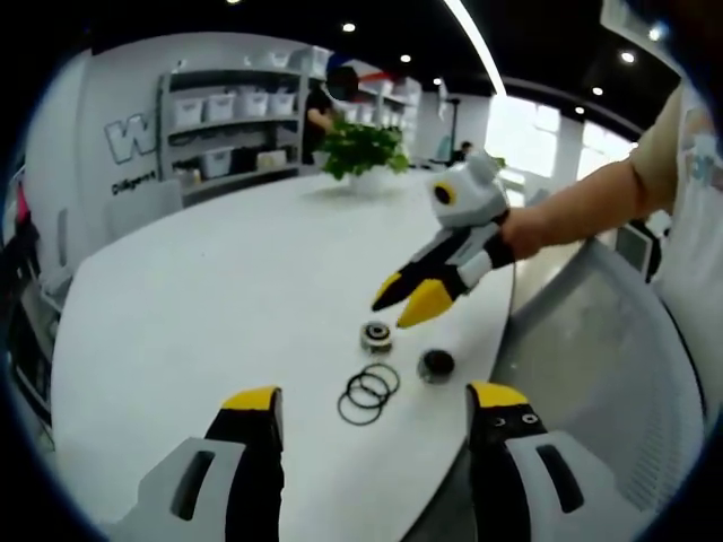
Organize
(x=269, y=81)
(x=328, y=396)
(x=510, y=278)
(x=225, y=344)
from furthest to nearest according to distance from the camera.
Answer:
(x=269, y=81)
(x=510, y=278)
(x=225, y=344)
(x=328, y=396)

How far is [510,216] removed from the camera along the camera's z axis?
228mm

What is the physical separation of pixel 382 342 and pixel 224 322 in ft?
0.746

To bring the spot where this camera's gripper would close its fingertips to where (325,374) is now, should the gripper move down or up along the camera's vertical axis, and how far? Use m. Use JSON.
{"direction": "down", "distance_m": 0.049}

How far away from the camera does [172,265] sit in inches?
16.31

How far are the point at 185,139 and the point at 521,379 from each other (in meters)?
2.790

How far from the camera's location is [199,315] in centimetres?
30.1

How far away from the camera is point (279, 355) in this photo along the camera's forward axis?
0.264 meters

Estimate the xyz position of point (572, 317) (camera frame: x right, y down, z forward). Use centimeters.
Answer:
(27.8, 5.6, 24.1)

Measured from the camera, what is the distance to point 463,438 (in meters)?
0.184

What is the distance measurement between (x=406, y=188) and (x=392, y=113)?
3240mm

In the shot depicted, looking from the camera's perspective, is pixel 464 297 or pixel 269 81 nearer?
pixel 464 297

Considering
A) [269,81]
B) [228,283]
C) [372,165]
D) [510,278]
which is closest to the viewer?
[228,283]

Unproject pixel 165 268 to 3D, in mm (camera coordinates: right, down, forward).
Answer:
(-471, -21, 404)

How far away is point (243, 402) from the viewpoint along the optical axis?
85 millimetres

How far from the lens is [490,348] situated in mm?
286

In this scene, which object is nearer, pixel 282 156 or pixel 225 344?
pixel 225 344

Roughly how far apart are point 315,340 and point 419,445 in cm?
17.6

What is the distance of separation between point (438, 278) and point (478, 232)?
0.222 feet

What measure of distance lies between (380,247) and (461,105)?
5.182 m

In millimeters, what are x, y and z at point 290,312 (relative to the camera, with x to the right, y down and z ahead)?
(-114, 51, 331)

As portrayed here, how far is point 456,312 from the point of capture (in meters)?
0.348

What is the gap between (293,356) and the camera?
0.869ft

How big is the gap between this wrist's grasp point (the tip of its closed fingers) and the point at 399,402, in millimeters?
131

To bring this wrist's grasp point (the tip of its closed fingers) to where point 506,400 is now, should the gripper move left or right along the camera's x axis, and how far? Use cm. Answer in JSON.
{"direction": "right", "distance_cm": 5.5}

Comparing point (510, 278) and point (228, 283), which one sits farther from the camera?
point (510, 278)

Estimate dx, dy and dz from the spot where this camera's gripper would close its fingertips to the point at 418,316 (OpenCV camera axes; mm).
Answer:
(38, -25, 83)
